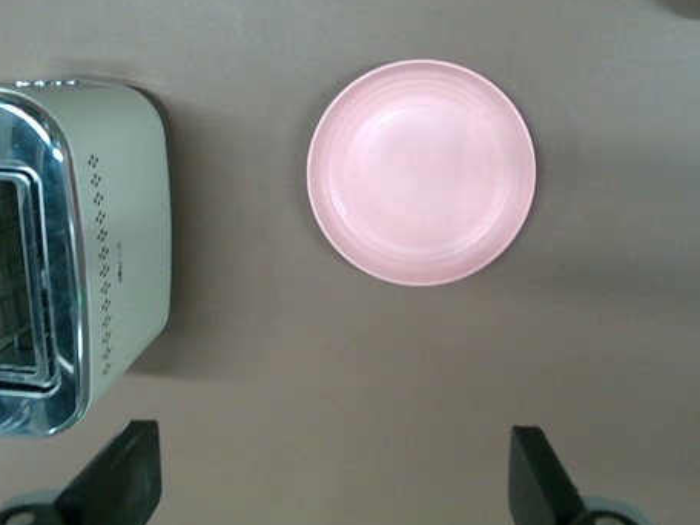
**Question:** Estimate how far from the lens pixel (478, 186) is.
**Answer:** approximately 532 millimeters

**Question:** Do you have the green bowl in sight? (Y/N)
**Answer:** N

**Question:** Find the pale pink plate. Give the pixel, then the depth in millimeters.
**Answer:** (421, 171), 535 millimeters

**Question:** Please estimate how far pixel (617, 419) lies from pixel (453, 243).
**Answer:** approximately 251 millimeters

